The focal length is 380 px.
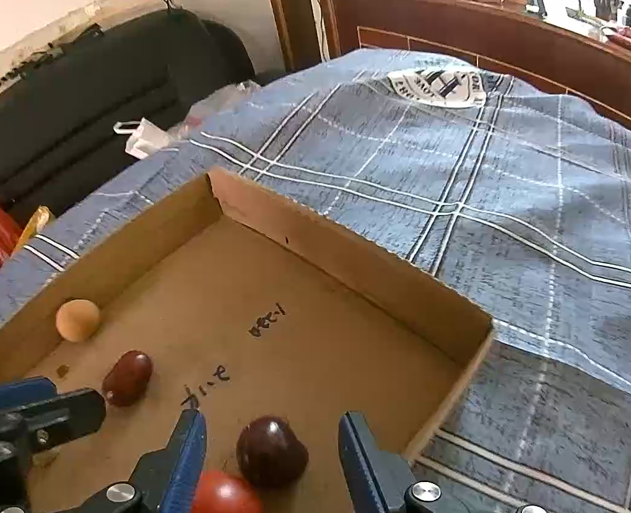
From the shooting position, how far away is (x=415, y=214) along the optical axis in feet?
0.815

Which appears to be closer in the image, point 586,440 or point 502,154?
point 586,440

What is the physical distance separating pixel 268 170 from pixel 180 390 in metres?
0.190

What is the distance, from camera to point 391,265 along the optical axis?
6.89 inches

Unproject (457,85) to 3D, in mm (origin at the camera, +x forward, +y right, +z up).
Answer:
(390, 165, 201)

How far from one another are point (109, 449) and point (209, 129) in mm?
279

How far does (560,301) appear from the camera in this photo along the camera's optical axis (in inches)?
7.36

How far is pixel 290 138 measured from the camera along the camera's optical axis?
1.062ft

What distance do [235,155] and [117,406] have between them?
22.0 centimetres

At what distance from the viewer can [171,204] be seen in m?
0.238

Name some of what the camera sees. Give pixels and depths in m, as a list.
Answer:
- red tomato (223,512): 0.106 m
- blue checked cloth (539,206): 0.246 m
- dark cherry-like fruit (272,451): 0.128 m

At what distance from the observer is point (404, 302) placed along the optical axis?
18.0 cm

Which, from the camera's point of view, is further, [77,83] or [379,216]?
[77,83]

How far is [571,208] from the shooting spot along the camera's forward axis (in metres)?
0.242

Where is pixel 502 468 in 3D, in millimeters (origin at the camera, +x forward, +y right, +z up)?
(131, 84, -85)

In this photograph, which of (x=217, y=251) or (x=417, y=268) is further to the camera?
(x=217, y=251)

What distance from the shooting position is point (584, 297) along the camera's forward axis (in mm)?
187

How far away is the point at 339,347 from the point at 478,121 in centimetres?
29.1
